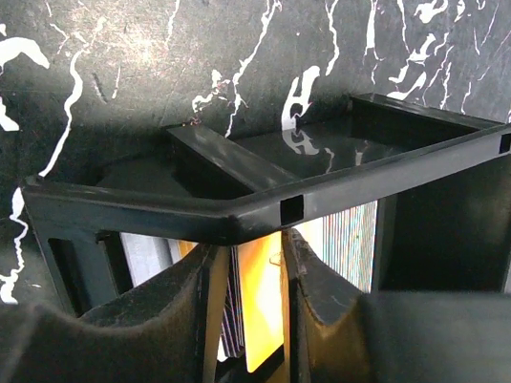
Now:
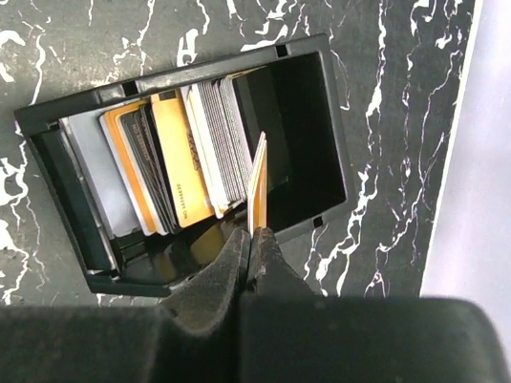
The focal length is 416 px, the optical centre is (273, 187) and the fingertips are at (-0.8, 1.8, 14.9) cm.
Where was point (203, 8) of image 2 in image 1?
[335, 35]
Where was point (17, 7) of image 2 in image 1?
out of view
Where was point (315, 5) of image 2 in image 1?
[464, 49]
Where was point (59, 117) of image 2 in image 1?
[121, 231]
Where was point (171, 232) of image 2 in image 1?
[232, 356]
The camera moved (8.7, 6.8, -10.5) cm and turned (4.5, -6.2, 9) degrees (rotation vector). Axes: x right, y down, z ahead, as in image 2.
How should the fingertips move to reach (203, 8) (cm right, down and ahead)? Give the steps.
Match in image 1: (335, 35)
Lens distortion: small
With the camera's turn undone = (335, 35) rotated by (-4.5, 6.2, -9) degrees = (357, 57)
Disparity in x = 357 - 203 = 154 px
Pixels from centre = 357 - 273 = 84 px
Depth = (focal length * move right - pixels from centre * move ahead) / disparity = (416 * 8.7 - 84 * (-10.5)) / 154 = (3619.2 - (-882)) / 154 = 4501.2 / 154 = 29.2 cm
Right of the camera: about -5.0 cm
Down from the camera: about -12.7 cm
Offset = (right, down, depth) - fingertips = (-5.0, -12.7, 29.2) - (-0.8, 1.8, 14.9) = (-4.2, -14.5, 14.3) cm
If I closed now, would that point be between the fingertips? no
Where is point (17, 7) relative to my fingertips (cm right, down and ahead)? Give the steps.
Match in image 1: out of view, so can't triangulate
Depth by eye: about 24.0 cm
Right of the camera: about -15.0 cm
Down from the camera: about -10.6 cm
Offset = (right, down, depth) - fingertips = (-15.0, -10.6, 24.0) - (-0.8, 1.8, 14.9) = (-14.2, -12.4, 9.1) cm
If I closed now, would that point be between the fingertips? no
